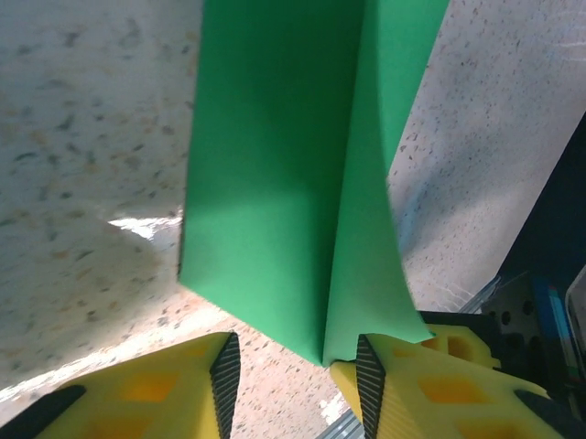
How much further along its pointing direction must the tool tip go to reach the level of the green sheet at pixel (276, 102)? Approx. 0.03 metres
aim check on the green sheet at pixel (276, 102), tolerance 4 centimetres Nope
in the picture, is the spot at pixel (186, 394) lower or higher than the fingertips Lower
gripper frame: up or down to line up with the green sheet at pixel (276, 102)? Up
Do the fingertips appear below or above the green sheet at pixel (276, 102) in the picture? Below
